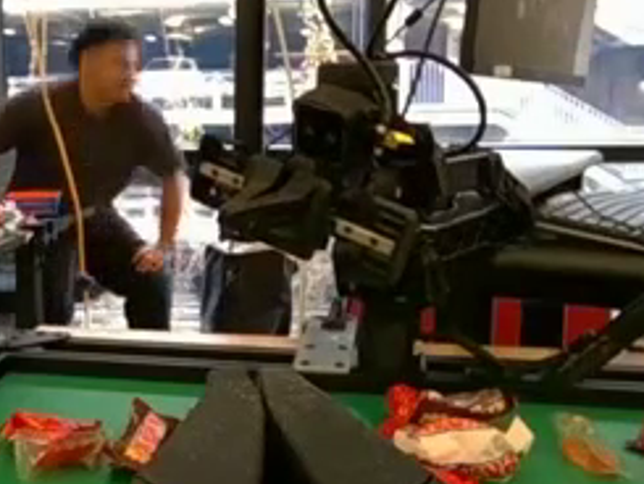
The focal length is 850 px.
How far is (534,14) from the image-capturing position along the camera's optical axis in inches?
47.66

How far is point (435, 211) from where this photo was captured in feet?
2.426

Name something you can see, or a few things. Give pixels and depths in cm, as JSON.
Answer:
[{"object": "table", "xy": [59, 482], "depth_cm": 55.9}]

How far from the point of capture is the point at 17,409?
689 mm

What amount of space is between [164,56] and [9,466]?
304.1cm

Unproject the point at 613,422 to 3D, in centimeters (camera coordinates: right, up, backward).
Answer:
(22.3, -14.3, -72.4)

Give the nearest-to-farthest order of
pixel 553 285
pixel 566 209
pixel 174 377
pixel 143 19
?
1. pixel 174 377
2. pixel 553 285
3. pixel 566 209
4. pixel 143 19

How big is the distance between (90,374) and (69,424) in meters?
0.173

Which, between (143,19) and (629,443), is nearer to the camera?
(629,443)

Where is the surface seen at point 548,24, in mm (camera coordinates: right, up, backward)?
(305, 303, -1287)

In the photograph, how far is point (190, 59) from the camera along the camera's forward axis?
11.321 feet

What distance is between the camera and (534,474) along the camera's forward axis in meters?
0.620

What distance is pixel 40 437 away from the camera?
0.587 meters

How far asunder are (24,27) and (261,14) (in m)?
2.446

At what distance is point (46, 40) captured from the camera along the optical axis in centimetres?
338.9

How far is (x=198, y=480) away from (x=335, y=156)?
56.8 cm

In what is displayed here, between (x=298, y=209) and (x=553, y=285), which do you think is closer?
(x=298, y=209)

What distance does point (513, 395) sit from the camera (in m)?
0.763
